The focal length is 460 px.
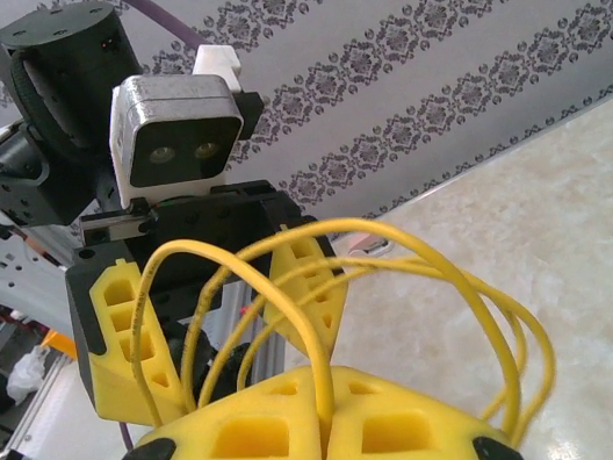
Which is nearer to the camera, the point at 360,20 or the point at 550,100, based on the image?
the point at 360,20

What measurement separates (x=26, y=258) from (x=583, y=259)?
571 millimetres

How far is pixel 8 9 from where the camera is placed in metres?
0.614

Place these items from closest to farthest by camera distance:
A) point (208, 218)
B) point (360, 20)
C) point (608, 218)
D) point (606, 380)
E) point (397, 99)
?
1. point (208, 218)
2. point (606, 380)
3. point (608, 218)
4. point (360, 20)
5. point (397, 99)

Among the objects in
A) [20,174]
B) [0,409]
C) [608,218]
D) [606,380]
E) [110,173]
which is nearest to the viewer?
[110,173]

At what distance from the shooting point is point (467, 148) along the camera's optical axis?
0.733 meters

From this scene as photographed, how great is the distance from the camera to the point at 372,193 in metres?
0.780

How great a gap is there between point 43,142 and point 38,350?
12.183 feet

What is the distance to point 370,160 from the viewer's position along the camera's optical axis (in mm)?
745

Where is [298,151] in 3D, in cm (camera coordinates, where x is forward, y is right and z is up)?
(73.5, -1.2, 12.7)

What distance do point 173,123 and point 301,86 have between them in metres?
0.544

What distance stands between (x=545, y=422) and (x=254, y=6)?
0.585 metres

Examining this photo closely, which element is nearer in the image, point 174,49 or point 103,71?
point 103,71

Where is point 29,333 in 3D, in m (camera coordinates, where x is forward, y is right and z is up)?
(3.745, -2.247, -0.842)

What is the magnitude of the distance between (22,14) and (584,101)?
0.827 m

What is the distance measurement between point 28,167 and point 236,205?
0.492ft

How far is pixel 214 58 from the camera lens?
0.195m

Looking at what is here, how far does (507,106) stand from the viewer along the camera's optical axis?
693 millimetres

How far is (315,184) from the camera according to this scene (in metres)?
0.770

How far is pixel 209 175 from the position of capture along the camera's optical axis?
0.209 m

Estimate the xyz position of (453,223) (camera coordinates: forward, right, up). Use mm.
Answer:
(606, 196, 9)

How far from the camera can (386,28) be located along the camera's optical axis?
24.79 inches

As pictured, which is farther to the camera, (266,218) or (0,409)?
(0,409)
